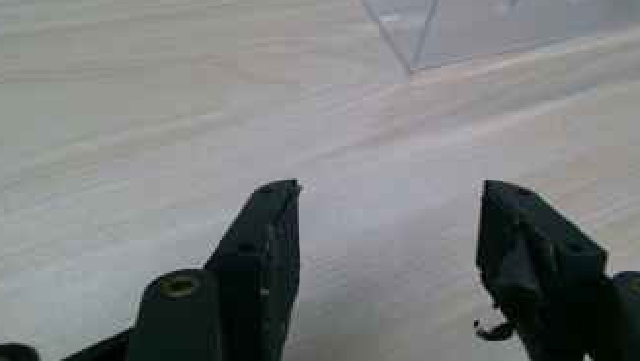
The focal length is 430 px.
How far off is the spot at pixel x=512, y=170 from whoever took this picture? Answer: 16.5 cm.
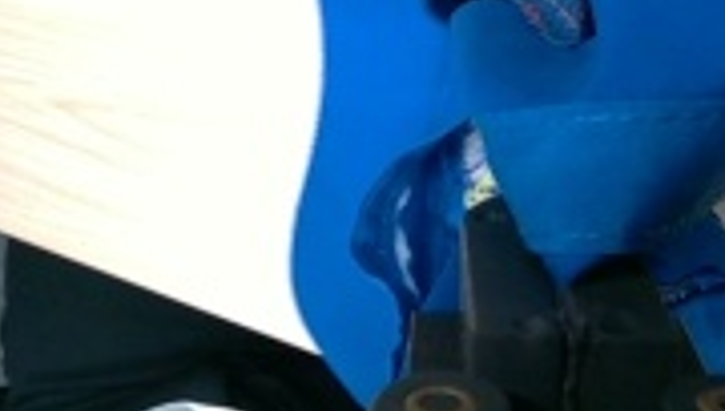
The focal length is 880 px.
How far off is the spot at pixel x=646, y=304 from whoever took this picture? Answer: 8.2 cm.
